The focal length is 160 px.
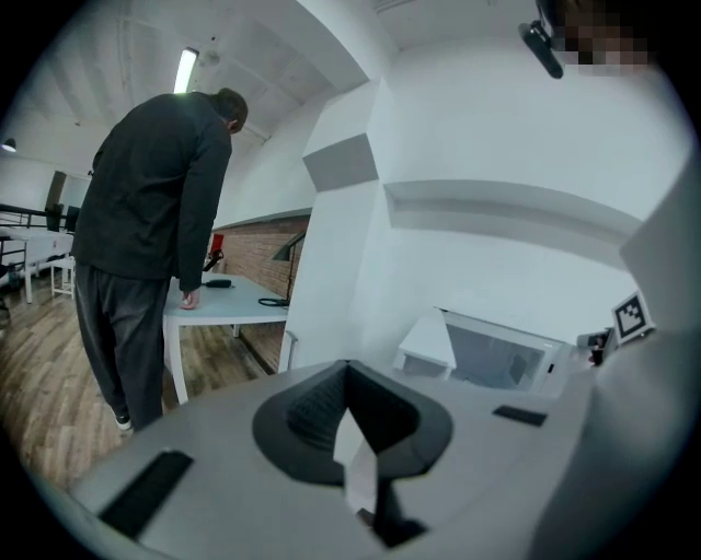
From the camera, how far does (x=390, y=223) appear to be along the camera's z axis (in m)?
0.771

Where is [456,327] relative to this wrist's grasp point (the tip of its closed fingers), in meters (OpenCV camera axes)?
(0.260, 0.067, 0.257)

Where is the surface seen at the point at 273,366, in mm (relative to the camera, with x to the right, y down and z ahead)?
(-654, 747, 1242)

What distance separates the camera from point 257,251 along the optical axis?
1.633 metres

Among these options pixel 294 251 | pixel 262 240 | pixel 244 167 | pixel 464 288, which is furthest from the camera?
pixel 244 167

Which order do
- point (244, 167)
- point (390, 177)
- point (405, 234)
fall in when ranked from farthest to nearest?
point (244, 167) > point (405, 234) > point (390, 177)

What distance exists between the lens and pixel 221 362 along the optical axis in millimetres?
1210

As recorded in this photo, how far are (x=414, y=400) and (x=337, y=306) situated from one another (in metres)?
0.635

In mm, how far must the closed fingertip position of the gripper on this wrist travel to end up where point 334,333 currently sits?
599

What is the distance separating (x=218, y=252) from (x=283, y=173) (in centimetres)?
203.6

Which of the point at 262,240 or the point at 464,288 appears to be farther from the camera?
the point at 262,240

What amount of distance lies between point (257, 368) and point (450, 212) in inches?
72.36

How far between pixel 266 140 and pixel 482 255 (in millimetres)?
2882

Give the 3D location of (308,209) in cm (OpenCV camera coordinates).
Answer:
(-27.1, -46.2, 101.4)

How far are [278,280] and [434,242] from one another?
1.184 metres

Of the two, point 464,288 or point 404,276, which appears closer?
point 464,288

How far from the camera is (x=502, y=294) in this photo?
0.495 m

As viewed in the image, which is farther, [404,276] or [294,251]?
[294,251]

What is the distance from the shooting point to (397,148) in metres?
0.632

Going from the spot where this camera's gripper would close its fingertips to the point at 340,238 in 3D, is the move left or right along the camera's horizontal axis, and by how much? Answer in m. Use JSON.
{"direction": "left", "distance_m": 0.052}

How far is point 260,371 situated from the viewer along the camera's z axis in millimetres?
1279

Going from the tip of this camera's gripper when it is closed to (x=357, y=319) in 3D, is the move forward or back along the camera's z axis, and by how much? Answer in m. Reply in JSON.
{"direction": "forward", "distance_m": 0.597}

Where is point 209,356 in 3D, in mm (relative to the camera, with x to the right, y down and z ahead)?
(-1354, 739, 1229)

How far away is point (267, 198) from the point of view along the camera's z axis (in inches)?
53.51

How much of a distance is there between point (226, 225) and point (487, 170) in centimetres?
304.2

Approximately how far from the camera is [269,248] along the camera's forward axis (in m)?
1.483

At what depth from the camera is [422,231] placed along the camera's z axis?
0.702 metres
